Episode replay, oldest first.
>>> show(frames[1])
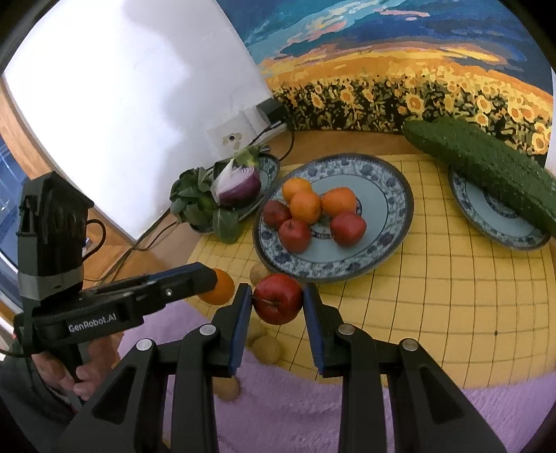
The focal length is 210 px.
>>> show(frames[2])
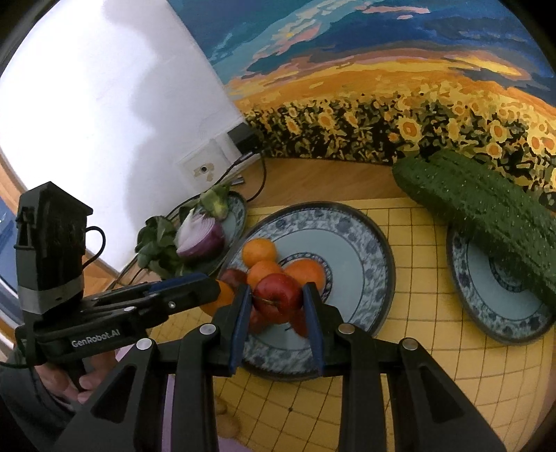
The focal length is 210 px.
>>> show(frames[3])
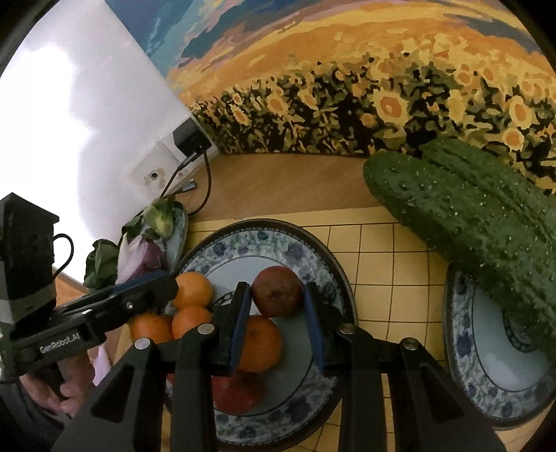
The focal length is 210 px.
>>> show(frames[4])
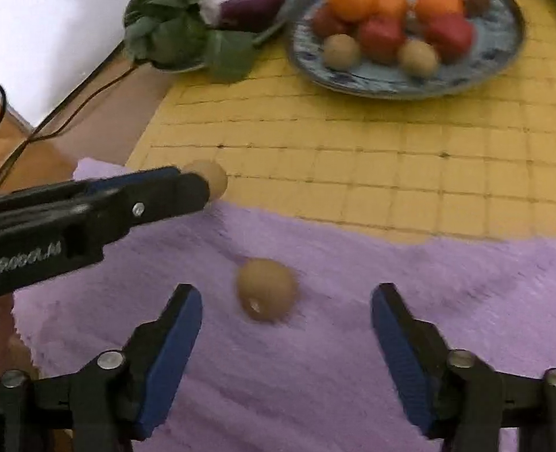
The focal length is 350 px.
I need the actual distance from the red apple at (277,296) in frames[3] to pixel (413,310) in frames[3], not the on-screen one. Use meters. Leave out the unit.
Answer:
0.079
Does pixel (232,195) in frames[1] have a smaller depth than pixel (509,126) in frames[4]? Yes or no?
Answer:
No
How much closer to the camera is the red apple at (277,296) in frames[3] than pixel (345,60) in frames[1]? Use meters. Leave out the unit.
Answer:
0.110
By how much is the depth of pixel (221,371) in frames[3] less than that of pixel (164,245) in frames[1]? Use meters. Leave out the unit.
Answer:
0.323
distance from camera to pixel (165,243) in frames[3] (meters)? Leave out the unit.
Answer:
0.246
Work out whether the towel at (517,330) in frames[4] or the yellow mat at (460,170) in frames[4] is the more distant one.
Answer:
yellow mat
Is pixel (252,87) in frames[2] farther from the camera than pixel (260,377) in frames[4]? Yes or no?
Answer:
Yes
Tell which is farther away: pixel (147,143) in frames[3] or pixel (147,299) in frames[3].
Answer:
pixel (147,143) in frames[3]
